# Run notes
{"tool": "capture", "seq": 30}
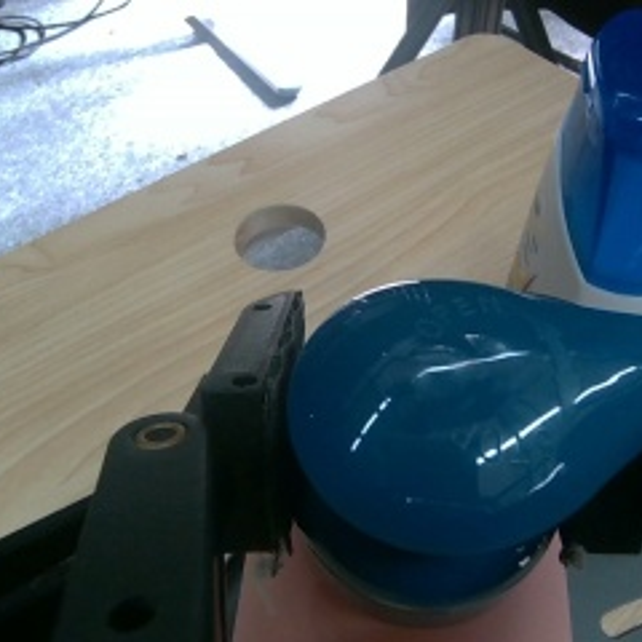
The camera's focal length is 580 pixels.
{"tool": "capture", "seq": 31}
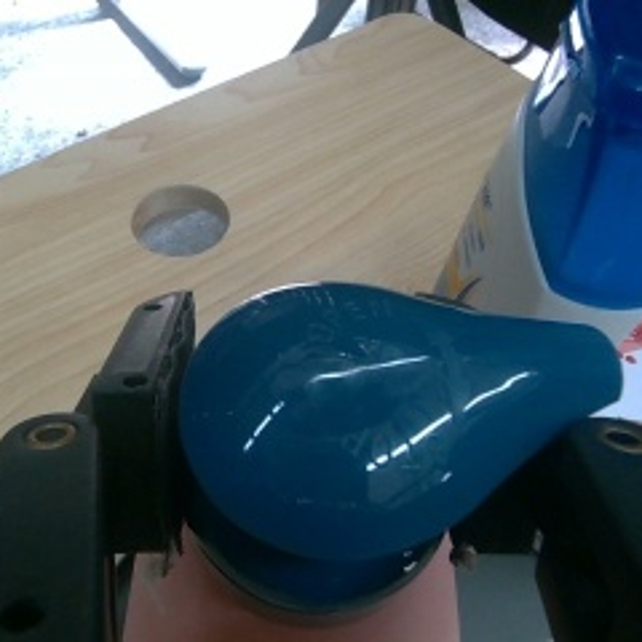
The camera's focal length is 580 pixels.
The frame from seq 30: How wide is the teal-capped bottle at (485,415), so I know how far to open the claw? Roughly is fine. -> Approximately 5cm.
